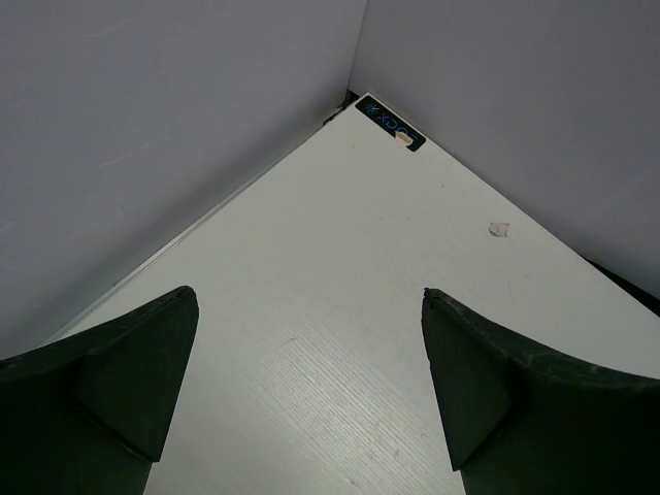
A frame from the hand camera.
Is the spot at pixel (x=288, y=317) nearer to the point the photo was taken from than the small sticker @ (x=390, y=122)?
Yep.
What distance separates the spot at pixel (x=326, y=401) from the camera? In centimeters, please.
41
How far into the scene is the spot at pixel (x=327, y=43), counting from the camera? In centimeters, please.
49
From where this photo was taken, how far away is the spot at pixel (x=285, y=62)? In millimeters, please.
452
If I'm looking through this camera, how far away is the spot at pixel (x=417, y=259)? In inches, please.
19
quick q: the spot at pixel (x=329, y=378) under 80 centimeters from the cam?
Yep.
